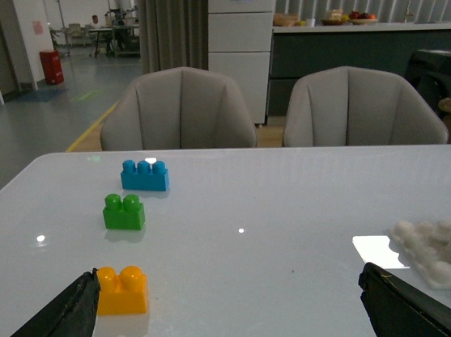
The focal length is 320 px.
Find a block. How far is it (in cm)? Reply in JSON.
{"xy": [147, 178], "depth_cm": 67.0}
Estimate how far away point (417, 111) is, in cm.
94.9
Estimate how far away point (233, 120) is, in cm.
96.9
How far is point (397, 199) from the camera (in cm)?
63.0
